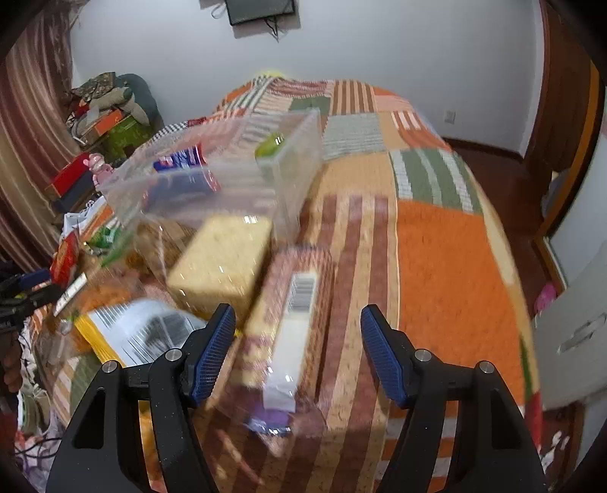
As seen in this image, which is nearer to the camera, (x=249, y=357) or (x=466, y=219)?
(x=249, y=357)

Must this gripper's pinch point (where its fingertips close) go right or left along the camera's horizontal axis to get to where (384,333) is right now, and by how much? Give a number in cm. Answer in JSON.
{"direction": "right", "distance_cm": 3.5}

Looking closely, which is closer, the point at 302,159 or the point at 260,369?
the point at 260,369

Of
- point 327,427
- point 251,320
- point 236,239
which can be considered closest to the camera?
point 327,427

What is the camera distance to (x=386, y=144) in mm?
335

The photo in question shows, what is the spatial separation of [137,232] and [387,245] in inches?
8.11

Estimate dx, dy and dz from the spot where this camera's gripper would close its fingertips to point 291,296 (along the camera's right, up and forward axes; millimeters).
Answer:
(-4, 11, 3)

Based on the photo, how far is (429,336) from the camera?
0.121 metres

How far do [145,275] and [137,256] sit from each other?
0.094 ft

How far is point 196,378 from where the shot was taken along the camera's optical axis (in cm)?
6.5

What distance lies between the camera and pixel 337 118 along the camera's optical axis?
0.496 meters

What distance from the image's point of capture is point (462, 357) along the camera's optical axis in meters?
0.106

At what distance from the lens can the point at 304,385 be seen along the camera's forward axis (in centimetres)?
9.6

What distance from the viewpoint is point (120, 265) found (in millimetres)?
164

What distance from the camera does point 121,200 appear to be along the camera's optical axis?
215mm

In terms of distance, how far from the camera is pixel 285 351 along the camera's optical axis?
0.353 feet

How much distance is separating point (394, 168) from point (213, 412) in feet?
0.895

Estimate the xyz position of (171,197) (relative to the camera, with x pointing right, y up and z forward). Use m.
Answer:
(-0.118, 0.052, 0.196)

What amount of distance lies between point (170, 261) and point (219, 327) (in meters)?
0.103

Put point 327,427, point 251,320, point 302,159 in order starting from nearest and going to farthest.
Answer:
point 327,427, point 251,320, point 302,159

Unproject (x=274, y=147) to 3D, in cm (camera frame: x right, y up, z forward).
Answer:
(-2.4, 12.0, 24.9)

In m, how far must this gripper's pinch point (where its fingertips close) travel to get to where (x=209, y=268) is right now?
0.060

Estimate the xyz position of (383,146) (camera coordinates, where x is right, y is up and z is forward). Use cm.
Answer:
(13.6, 16.3, 32.0)

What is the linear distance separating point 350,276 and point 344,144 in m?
0.312

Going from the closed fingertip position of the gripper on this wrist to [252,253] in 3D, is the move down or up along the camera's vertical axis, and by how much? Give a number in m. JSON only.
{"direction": "up", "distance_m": 0.035}

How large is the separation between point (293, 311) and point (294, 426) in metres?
0.063

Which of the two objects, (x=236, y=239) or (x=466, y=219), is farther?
(x=466, y=219)
